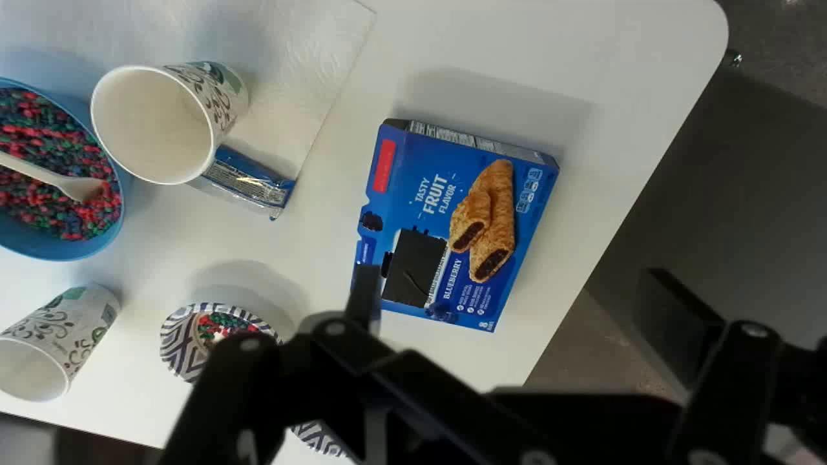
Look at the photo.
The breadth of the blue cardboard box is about 16.5 cm.
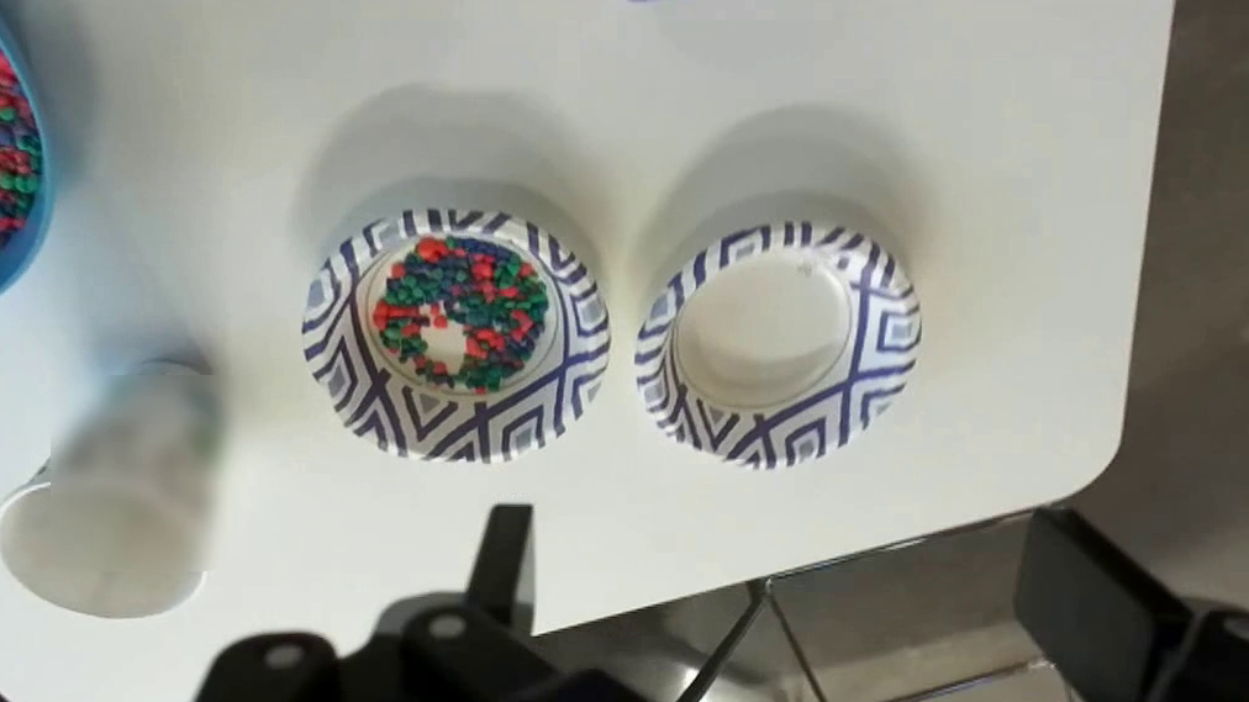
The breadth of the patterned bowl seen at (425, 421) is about 14.9 cm.
